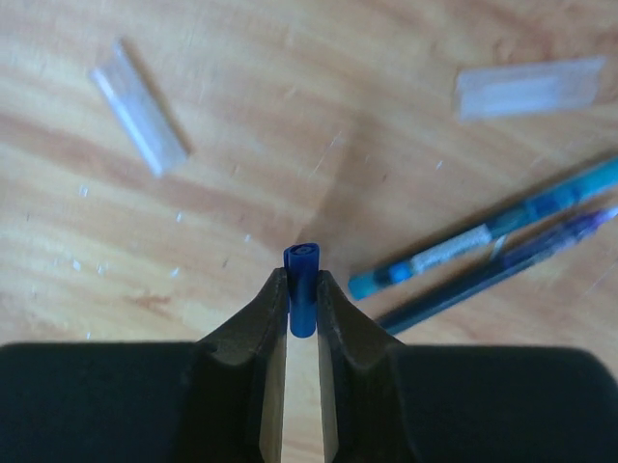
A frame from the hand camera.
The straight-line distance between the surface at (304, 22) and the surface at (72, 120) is 91 mm.
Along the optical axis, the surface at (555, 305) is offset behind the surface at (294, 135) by 33 mm.
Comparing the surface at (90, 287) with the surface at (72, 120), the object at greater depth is the surface at (90, 287).
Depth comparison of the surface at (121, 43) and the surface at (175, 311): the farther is the surface at (175, 311).
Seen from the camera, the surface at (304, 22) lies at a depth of 118 mm.
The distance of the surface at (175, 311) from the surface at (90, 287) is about 41 mm.
